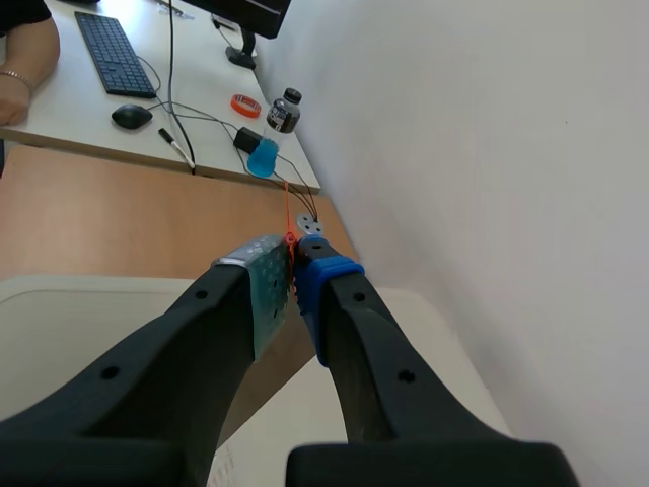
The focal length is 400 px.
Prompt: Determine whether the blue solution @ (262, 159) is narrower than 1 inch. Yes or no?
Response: no

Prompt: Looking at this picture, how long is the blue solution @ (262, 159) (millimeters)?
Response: Looks like 96 millimeters.

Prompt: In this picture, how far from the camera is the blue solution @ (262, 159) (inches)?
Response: 38.2 inches from the camera.

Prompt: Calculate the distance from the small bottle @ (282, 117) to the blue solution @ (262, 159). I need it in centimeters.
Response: approx 13.1 centimeters

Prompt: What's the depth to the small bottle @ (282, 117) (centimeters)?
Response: 88.5 centimeters, roughly.

